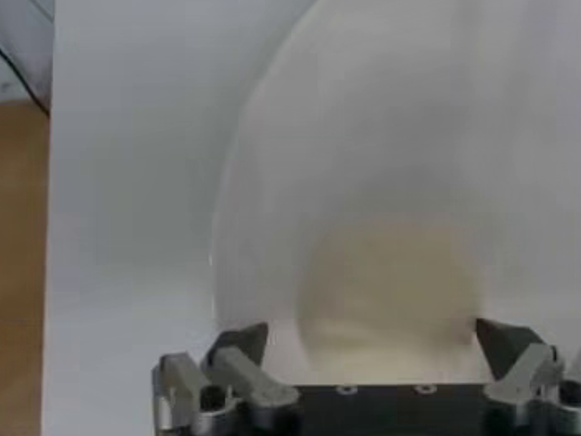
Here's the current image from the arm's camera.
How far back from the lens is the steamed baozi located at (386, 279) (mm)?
243
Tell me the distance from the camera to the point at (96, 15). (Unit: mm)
238
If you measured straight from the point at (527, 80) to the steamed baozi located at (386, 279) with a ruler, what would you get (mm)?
109
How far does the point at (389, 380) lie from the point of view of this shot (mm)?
248
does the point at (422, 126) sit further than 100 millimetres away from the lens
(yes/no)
yes
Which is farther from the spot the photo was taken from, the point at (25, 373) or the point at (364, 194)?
point at (25, 373)
